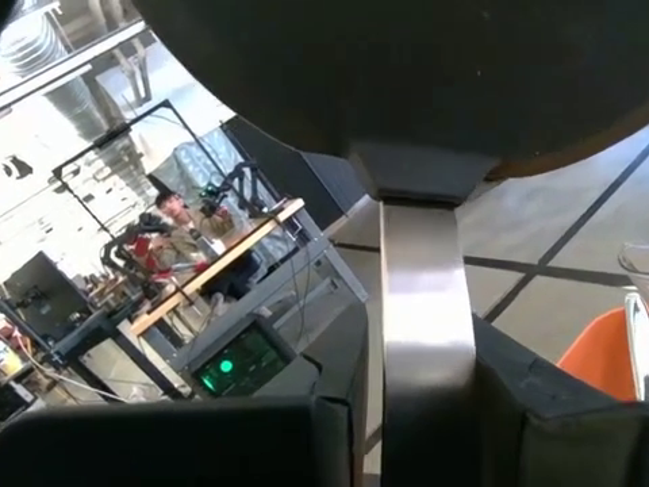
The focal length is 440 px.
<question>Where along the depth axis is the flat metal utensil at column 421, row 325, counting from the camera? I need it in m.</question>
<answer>0.08m</answer>
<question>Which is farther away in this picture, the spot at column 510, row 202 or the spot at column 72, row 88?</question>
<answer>the spot at column 72, row 88</answer>
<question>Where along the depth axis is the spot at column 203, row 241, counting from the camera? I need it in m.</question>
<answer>2.90m</answer>
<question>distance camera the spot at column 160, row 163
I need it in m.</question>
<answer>3.44m</answer>
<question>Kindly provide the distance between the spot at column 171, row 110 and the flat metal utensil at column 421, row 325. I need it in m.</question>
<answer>3.68m</answer>
